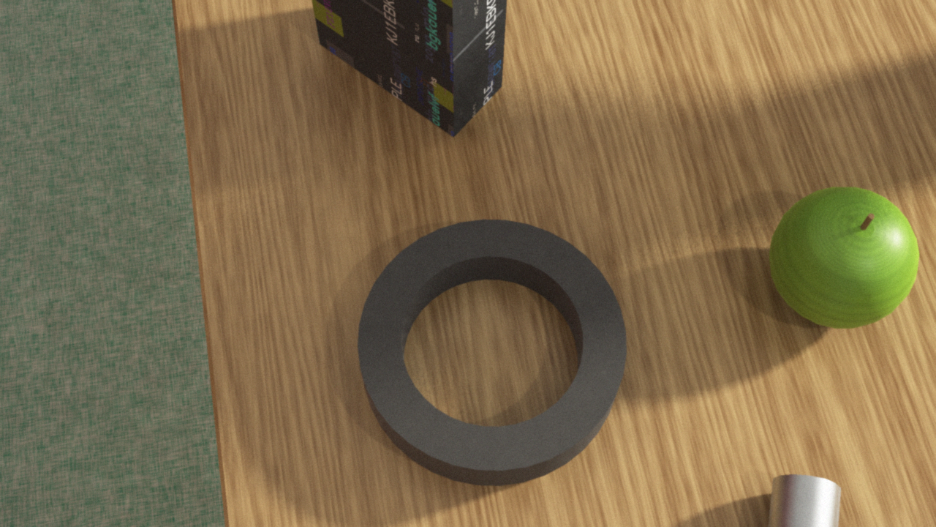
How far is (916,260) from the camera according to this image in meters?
0.479

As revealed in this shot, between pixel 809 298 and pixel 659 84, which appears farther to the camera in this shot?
pixel 659 84

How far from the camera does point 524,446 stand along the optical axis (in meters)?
0.463

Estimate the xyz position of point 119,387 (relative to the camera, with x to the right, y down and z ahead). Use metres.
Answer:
(-0.371, 0.132, 1.234)

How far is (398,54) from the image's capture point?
524 millimetres

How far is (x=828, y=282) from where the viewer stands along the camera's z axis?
0.470 metres

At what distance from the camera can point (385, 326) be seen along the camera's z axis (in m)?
0.485

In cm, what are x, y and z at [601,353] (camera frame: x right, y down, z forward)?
(5.5, 3.7, 48.0)

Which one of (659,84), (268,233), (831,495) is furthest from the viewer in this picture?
(659,84)

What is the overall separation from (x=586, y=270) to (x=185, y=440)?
81.3 cm

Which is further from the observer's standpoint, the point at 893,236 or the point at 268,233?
the point at 268,233

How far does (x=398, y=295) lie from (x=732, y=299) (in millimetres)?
150

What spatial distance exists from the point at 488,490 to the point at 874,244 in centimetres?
18.6

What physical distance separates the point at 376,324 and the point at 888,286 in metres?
0.210

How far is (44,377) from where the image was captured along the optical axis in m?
1.238

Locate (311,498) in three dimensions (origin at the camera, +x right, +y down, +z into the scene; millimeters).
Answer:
(-64, 97, 478)

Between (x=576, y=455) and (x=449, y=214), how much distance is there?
0.126 metres

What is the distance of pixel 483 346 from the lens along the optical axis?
0.507 m

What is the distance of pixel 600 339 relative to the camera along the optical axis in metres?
0.483

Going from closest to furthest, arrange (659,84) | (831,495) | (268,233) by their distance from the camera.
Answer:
(831,495) → (268,233) → (659,84)

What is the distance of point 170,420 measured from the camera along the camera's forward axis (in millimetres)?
1219

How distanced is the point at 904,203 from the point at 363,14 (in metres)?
0.264

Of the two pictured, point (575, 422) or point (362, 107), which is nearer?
point (575, 422)
